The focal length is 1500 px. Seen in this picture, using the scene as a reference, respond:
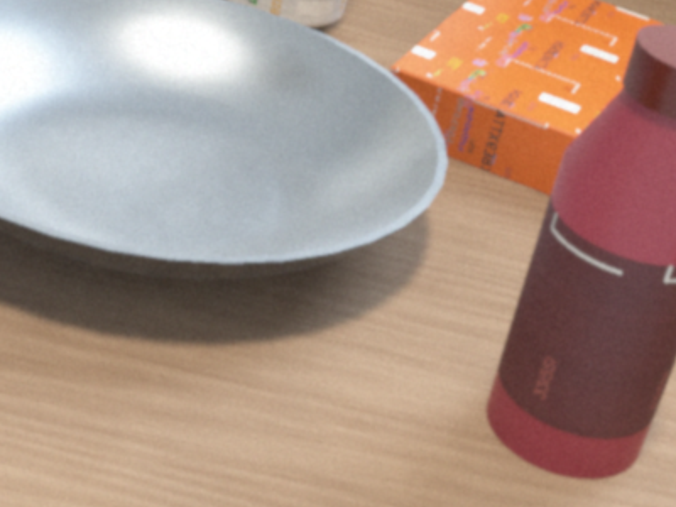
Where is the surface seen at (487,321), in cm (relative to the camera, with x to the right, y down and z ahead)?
(4.8, 2.2, 47.7)

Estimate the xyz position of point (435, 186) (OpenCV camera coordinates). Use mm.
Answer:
(31, -21, 477)

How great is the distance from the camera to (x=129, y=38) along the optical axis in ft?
1.830

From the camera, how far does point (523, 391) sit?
0.413 metres

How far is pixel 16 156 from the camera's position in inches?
19.66

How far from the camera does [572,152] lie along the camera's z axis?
0.390 metres

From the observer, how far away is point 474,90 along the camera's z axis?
0.558 m

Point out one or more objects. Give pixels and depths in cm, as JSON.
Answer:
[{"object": "bottle", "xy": [621, 259], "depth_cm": 38.0}, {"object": "bowl", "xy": [156, 129], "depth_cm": 53.3}]

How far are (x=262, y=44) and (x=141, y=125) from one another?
60 mm

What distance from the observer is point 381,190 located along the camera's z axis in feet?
1.649

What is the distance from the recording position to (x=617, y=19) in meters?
0.650

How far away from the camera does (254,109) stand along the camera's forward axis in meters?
0.551
